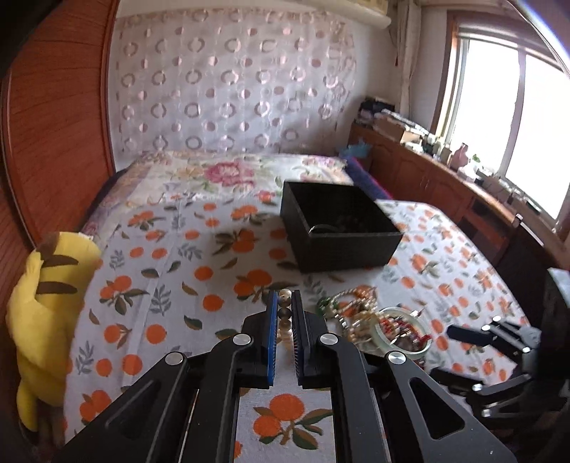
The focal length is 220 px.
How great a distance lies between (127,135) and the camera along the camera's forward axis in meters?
1.481

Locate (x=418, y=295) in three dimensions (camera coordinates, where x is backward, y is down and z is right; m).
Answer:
(-0.240, 0.069, 0.173)

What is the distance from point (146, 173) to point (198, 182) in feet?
1.007

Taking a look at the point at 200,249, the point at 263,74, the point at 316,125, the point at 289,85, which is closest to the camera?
the point at 200,249

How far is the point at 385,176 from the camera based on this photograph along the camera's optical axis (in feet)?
5.588

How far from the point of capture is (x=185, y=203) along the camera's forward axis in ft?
1.094

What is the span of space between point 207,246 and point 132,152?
209.4 cm

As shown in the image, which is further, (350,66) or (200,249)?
(350,66)

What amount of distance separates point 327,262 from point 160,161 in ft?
4.032

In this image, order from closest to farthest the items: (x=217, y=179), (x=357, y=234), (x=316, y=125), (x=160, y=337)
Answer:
(x=160, y=337)
(x=357, y=234)
(x=217, y=179)
(x=316, y=125)

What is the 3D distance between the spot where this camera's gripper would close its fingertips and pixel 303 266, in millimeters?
113

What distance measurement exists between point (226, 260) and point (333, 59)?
222.7 centimetres

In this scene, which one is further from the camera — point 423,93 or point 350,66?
point 350,66

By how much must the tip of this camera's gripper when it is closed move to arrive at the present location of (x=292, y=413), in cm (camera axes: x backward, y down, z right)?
(-0.2, 9.8, 0.6)

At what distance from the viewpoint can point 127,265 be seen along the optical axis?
21.8 cm

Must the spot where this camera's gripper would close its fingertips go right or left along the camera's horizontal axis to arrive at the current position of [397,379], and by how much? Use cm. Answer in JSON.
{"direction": "right", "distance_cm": 3.6}

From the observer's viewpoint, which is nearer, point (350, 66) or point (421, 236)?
point (421, 236)

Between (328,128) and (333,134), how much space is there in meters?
0.087

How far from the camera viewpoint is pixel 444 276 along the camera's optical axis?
0.894ft

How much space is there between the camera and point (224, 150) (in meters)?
1.916

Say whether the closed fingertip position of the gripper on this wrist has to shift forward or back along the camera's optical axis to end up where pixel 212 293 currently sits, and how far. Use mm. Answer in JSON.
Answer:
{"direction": "forward", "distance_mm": 82}

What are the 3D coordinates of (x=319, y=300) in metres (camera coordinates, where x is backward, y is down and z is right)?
(-0.219, 0.060, 0.036)

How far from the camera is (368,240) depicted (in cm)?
23.2

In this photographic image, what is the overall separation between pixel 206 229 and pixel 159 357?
0.184 meters

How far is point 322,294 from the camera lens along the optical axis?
0.759 feet

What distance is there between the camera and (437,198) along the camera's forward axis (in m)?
1.226

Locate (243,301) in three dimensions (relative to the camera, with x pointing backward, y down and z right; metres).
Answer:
(-0.212, 0.059, -0.041)
